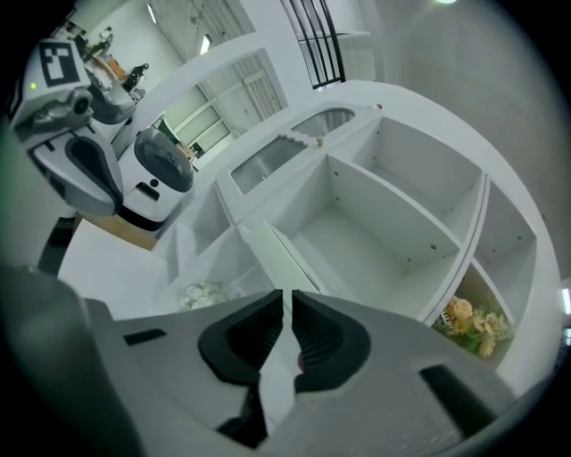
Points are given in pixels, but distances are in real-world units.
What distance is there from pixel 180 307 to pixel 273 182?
1.949ft

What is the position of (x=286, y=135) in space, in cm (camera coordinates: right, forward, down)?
(0.2, 44.6, -33.1)

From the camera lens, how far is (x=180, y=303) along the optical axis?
32.4cm

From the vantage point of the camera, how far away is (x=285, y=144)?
17.01 inches

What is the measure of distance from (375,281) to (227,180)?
1.947 feet

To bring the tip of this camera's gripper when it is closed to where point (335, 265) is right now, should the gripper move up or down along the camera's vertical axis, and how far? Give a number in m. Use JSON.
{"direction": "down", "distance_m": 0.087}

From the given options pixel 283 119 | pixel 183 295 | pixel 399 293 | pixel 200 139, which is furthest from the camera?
pixel 200 139

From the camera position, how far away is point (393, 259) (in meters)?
0.371

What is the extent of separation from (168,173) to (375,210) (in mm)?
1046

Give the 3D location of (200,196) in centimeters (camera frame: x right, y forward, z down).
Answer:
(-35.1, 49.0, -11.3)

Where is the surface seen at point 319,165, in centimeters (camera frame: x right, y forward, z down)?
(9.6, 36.4, -17.0)

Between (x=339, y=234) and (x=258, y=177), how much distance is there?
13.56 inches

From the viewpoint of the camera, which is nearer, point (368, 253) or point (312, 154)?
point (312, 154)

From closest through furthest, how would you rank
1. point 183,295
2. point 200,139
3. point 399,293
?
1. point 399,293
2. point 183,295
3. point 200,139

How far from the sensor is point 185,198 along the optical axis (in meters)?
1.093

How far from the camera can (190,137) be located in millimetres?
4925

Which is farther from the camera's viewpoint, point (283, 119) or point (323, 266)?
point (283, 119)

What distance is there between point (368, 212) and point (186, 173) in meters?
1.092

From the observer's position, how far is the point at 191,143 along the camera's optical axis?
202.70 inches

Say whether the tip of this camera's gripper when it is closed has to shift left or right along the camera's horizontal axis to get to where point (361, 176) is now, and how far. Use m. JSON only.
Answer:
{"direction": "right", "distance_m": 0.190}

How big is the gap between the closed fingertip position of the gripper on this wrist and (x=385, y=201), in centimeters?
31.2

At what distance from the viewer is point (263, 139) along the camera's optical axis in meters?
0.492

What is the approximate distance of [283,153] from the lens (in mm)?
404

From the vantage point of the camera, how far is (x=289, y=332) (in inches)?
15.24

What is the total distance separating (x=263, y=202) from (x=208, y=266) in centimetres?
26.4

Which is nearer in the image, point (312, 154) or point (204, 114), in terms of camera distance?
point (312, 154)

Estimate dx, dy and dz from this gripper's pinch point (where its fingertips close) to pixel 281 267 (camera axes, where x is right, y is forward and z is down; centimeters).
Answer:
(-0.2, 12.6, 2.3)
